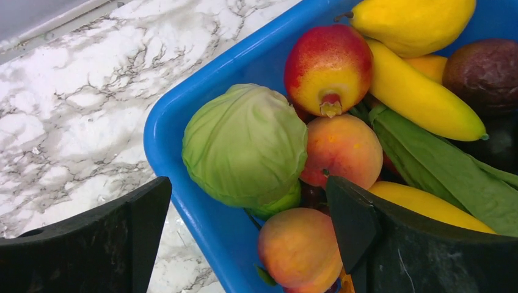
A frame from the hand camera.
distance, fingertips to the blue bin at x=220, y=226	7.7 cm
